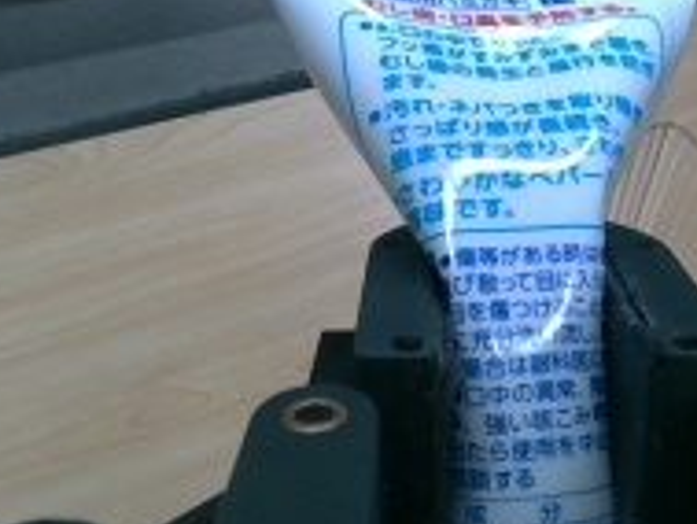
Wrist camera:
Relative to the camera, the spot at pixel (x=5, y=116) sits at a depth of 60 inches.
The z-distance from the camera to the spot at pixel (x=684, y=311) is 3 inches.
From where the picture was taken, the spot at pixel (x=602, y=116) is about 4 inches away.
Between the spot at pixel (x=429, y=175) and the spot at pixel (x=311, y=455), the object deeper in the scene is the spot at pixel (x=429, y=175).
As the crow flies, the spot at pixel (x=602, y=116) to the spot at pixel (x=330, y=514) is 2 inches.
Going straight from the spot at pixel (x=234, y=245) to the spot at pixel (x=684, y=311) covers 13 inches.
